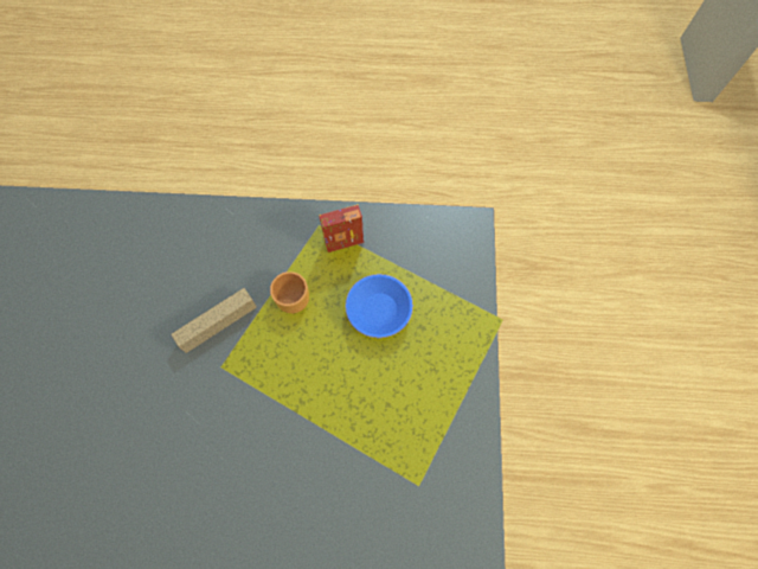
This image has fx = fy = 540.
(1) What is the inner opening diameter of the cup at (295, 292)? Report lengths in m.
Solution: 0.048m
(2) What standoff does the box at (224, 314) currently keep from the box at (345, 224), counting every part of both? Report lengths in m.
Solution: 0.136m
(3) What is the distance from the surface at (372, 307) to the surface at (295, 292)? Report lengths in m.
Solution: 0.118m
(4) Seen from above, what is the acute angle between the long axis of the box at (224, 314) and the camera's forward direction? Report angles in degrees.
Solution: 54°
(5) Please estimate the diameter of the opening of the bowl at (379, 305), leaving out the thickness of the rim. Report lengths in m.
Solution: 0.089m
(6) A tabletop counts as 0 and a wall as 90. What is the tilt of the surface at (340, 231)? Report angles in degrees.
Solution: 90°
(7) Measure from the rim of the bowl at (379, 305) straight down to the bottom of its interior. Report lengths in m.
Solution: 0.020m
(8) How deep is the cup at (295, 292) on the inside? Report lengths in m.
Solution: 0.033m
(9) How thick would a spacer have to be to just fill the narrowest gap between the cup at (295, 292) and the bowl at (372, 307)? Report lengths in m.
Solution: 0.058m
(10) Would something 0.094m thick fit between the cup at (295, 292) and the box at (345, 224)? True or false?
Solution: false
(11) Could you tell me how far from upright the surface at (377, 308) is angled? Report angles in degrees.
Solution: 90°
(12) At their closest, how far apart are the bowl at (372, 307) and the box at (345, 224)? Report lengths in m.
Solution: 0.068m
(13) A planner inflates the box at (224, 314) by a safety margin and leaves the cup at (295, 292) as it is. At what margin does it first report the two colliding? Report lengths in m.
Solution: 0.028m
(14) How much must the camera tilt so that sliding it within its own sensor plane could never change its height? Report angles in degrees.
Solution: 22°
